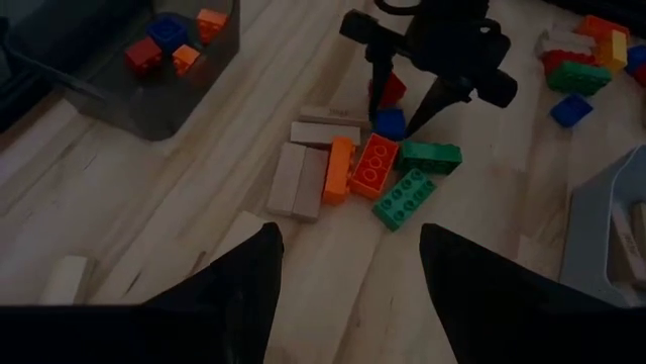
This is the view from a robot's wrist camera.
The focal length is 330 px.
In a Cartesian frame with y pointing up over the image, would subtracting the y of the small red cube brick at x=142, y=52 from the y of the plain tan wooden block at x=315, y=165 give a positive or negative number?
Negative
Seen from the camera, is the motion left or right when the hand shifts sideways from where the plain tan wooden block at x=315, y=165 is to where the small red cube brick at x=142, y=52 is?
Left
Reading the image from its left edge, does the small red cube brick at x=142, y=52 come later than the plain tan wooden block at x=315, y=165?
No
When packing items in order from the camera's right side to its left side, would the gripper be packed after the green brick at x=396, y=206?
Yes
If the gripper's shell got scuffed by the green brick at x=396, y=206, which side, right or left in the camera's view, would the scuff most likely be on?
Right
